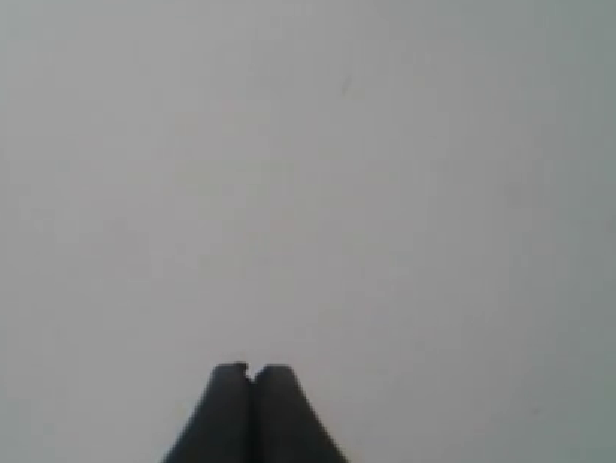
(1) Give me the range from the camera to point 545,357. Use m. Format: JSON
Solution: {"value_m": 0.332}
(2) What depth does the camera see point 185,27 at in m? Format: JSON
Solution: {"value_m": 0.452}
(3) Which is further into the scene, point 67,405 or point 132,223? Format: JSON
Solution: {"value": "point 132,223"}
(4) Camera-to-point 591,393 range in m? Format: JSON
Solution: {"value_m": 0.324}
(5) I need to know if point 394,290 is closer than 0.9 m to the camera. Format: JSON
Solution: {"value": true}
